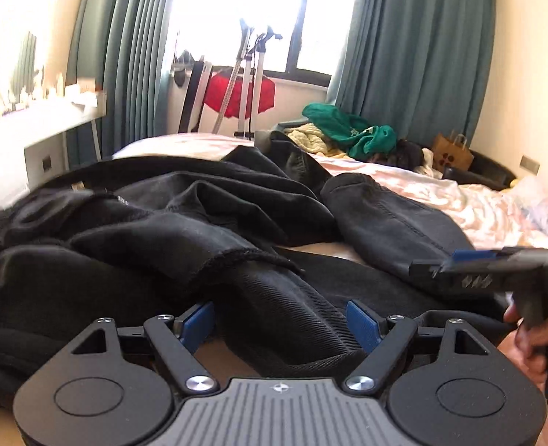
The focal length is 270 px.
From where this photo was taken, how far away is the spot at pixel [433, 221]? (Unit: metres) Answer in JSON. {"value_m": 0.38}
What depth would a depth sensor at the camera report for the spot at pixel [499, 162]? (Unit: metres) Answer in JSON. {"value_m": 1.50}
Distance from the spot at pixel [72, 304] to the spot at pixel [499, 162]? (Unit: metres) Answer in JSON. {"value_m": 2.34}
